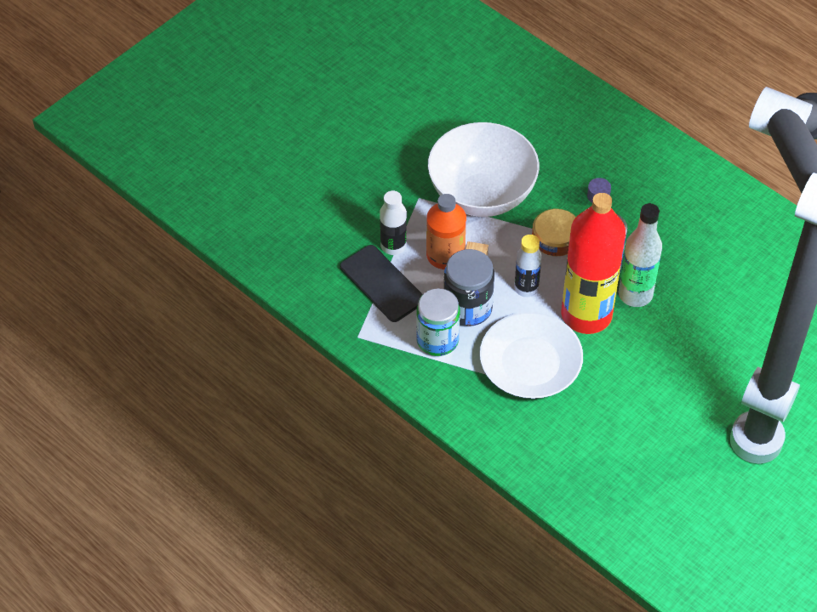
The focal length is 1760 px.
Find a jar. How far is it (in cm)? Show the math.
Pixel: (437, 322)
Edge pixels: (438, 288), (438, 355)
Apparent size = 355 - 288 = 67 px
Actual size ≈ 11.8 cm
Depth = focal length · actual size / apparent size = 1760 · 11.8 / 67 = 310.0 cm
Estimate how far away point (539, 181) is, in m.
3.193
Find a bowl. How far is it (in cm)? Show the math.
Pixel: (483, 167)
Edge pixels: (441, 136), (525, 197)
Apparent size = √((525 - 441)² + (197 - 136)²) = 104 px
Actual size ≈ 18.7 cm
Depth = focal length · actual size / apparent size = 1760 · 18.7 / 104 = 316.5 cm
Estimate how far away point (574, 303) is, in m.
2.944
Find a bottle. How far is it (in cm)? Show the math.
Pixel: (593, 267)
Edge pixels: (567, 259), (619, 267)
Apparent size = √((619 - 567)² + (267 - 259)²) = 53 px
Actual size ≈ 8.5 cm
Depth = focal length · actual size / apparent size = 1760 · 8.5 / 53 = 282.3 cm
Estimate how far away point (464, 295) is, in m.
2.931
